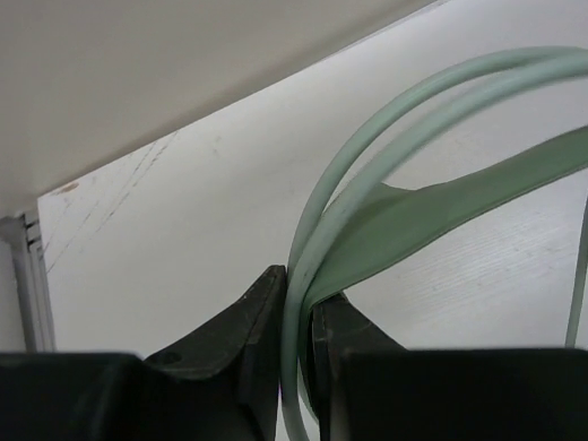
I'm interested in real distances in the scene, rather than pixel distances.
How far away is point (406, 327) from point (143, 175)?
1.398 ft

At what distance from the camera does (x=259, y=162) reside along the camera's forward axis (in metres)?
0.61

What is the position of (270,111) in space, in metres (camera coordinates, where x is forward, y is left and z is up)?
(0.633, 0.032, 0.154)

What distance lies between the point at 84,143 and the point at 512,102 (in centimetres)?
57.7

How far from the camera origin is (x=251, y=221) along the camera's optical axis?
1.914 feet

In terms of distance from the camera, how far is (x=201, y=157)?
2.096ft

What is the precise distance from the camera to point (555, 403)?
0.03 m

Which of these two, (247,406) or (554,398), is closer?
(554,398)

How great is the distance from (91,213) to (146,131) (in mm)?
143

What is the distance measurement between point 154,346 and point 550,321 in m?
0.46

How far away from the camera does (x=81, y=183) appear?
68.4 cm

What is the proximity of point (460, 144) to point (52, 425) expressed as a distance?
56.3cm

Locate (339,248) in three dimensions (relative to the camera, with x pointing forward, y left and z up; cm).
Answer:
(12.2, -1.3, -0.8)

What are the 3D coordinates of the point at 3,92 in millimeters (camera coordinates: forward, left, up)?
(530, 333, 148)

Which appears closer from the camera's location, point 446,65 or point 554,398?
point 554,398

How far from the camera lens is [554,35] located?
21.63 inches

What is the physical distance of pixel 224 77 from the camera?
62.7 centimetres

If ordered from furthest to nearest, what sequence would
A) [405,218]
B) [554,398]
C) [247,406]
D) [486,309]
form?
[486,309], [405,218], [247,406], [554,398]

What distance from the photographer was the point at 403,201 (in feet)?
0.40

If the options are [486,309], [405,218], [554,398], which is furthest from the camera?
[486,309]

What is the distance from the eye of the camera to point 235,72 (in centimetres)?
62.5

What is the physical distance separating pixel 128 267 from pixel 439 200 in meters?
0.56
